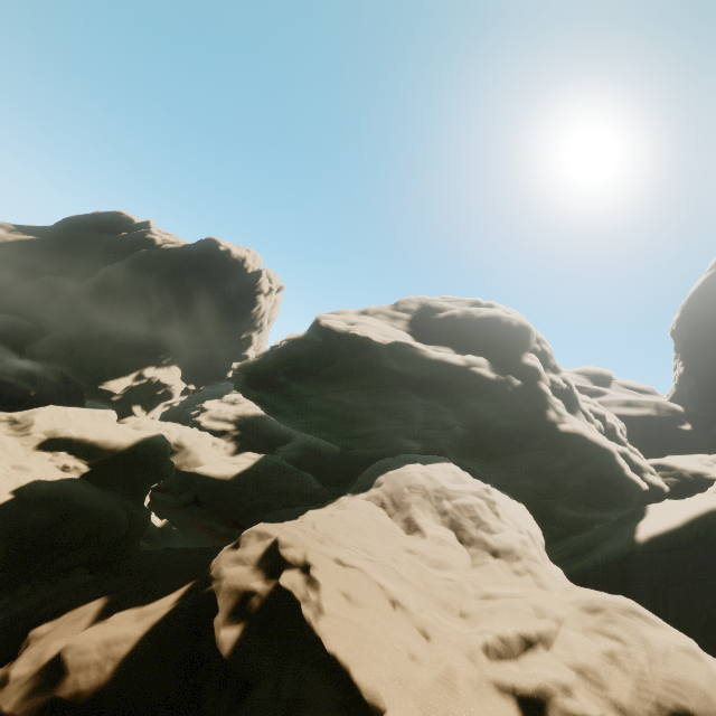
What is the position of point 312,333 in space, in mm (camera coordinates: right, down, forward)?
(-3097, -1644, 24469)

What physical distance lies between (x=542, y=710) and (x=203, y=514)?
33532 mm

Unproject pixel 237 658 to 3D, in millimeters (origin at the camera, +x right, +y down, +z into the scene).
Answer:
(-2176, 5434, 6477)

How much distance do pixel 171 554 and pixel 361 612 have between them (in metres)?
6.70

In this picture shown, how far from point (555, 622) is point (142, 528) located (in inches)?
799

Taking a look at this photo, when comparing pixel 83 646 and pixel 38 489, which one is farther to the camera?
pixel 38 489

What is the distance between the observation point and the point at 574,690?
6227 mm

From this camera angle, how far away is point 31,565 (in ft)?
51.0

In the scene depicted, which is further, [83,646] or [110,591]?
[110,591]

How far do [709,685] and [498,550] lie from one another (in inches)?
172

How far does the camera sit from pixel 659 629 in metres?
7.40

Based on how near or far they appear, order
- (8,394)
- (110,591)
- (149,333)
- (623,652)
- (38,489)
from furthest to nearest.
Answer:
(149,333) → (8,394) → (38,489) → (110,591) → (623,652)

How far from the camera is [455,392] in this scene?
22.9 meters

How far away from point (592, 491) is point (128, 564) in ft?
106

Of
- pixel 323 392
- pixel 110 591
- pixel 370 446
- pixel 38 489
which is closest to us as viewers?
pixel 110 591

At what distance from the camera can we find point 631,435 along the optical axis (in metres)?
50.9

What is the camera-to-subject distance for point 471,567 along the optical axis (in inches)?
384

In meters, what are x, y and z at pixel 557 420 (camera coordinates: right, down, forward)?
(14.55, 4.52, 26.08)

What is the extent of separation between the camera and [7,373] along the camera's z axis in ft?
104

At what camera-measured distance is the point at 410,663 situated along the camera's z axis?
619 cm

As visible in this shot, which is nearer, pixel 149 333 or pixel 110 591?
pixel 110 591

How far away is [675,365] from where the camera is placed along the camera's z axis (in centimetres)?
6125

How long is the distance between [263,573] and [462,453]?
22.2 meters
